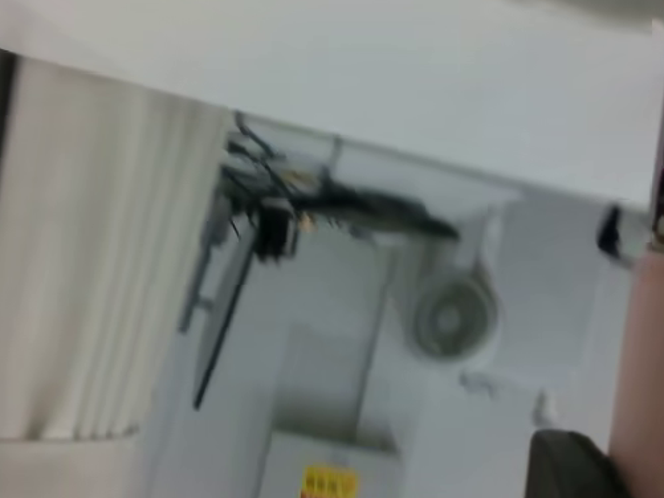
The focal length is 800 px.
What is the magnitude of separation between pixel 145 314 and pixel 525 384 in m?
2.468

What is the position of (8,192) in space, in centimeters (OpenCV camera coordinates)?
(-27.6, -4.8, 68.5)

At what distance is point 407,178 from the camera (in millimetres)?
1315

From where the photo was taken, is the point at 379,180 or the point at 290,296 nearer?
the point at 379,180

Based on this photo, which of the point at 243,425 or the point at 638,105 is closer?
the point at 638,105

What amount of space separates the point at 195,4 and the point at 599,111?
0.240 metres

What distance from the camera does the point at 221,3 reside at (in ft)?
1.462

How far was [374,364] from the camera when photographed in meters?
3.255

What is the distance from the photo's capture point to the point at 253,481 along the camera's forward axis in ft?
10.787

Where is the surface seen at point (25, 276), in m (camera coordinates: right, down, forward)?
(-0.263, 0.023, 0.688)

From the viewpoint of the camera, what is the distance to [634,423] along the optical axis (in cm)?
11.6

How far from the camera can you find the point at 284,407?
3281 mm

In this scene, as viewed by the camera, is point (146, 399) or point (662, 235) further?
point (146, 399)

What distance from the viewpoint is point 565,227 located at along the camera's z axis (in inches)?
117.14

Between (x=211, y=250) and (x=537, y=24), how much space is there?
6.375ft

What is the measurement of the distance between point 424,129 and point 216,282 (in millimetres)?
1594

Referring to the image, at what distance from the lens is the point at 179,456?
10.782 feet

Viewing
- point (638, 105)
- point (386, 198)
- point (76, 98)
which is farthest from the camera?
point (386, 198)

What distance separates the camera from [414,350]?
119.15 inches

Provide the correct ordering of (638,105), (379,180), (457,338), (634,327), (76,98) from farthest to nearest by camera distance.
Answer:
(457,338) > (379,180) > (76,98) > (638,105) > (634,327)

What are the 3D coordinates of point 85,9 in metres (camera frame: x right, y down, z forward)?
(-0.157, -0.152, 0.516)

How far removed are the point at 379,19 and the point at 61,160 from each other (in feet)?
1.209

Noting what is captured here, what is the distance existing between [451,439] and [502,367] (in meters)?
0.451
